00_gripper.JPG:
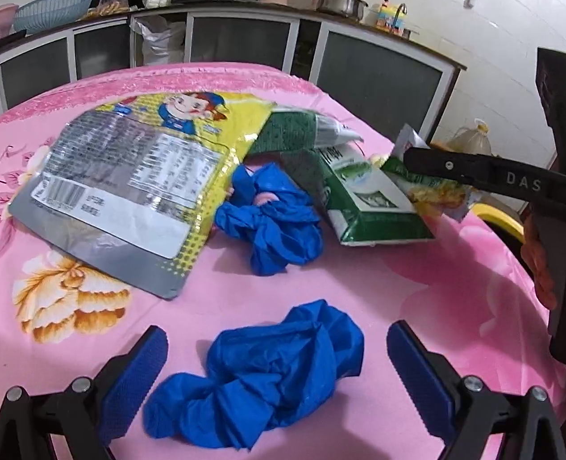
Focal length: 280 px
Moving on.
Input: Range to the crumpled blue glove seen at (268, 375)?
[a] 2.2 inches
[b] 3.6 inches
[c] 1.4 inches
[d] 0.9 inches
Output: b
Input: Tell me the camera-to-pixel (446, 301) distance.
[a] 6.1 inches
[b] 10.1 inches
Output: a
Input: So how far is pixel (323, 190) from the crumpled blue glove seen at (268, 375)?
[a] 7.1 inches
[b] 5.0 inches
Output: b
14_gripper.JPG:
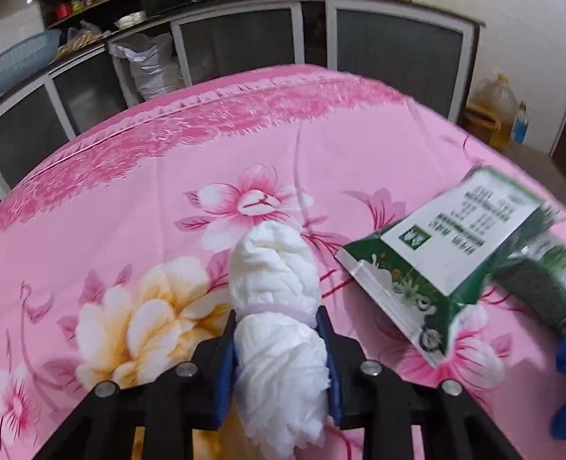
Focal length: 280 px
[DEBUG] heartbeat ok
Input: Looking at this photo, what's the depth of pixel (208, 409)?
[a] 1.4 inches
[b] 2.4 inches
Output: b
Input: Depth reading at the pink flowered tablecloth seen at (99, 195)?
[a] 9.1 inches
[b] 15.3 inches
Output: a
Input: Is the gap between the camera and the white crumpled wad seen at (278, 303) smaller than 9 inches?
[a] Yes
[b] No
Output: a
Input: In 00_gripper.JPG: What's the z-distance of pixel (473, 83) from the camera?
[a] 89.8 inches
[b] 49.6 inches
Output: b
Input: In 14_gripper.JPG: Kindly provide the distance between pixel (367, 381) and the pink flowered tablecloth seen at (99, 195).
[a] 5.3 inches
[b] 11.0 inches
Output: b
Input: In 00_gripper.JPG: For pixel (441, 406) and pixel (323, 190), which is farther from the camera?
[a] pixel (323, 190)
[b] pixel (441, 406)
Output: a
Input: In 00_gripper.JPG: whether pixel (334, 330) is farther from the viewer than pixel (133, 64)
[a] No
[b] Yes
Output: a
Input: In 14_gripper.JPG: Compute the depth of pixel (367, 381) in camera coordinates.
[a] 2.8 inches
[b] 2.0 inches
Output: a
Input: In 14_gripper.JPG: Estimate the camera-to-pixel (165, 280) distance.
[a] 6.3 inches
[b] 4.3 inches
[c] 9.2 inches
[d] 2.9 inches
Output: a
